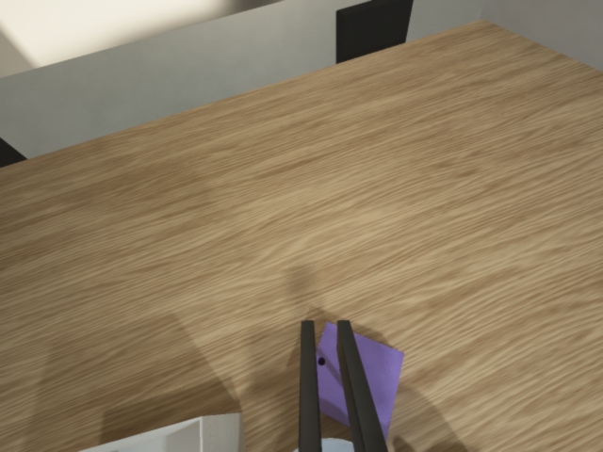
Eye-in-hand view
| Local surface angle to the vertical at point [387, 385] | 90 deg |
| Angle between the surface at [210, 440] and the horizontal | 90 deg |
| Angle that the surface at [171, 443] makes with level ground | 0 deg |
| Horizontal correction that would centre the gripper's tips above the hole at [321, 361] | 0.5 inches |
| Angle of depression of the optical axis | 56 deg |
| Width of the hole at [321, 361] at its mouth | 0.3 inches |
